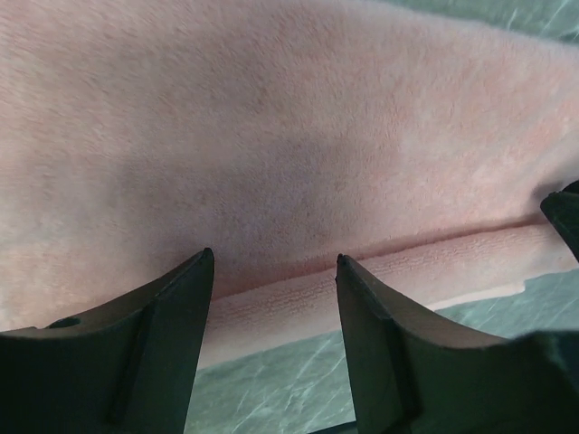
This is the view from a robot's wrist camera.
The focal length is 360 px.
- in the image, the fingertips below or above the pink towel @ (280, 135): below
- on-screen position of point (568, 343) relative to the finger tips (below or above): below
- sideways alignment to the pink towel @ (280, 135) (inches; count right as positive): +0.1
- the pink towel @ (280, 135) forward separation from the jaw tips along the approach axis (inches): 1.3
